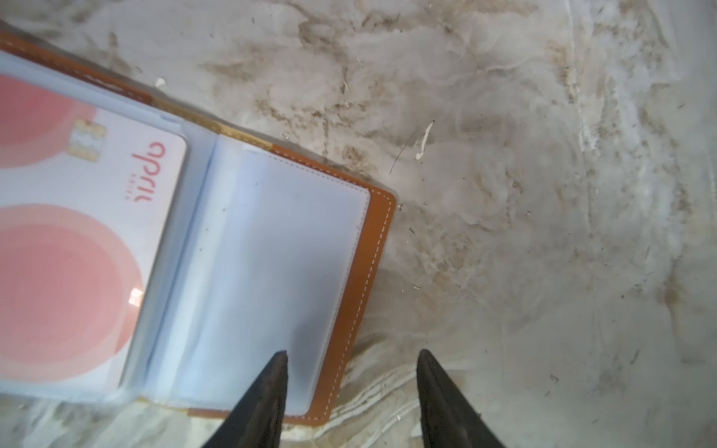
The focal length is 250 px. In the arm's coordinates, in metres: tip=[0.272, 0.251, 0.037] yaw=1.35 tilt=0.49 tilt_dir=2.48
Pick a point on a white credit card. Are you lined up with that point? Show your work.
White credit card: at (77, 252)
Where the gripper would land: (342, 344)
Offset right in the image ≈ -0.086 m
Offset up in the image ≈ 0.041 m
Image right, in the arm's axes = (cos(yaw), sin(yaw)) = (cos(1.35), sin(1.35)) = (0.219, 0.976)
Image up, in the arm's axes = (-sin(yaw), cos(yaw)) = (-0.976, 0.219)
Move = offset right · image right + offset up · image up = -0.086 · (0.219, 0.976) + 0.041 · (-0.976, 0.219) = (-0.059, -0.075) m
New position = tip + move = (0.272, 0.251) + (-0.059, -0.075) = (0.213, 0.176) m
Length of the move = √((-0.059)² + (-0.075)²) = 0.095 m
Lined up (within 0.02 m)? 0.095 ≥ 0.02, so no
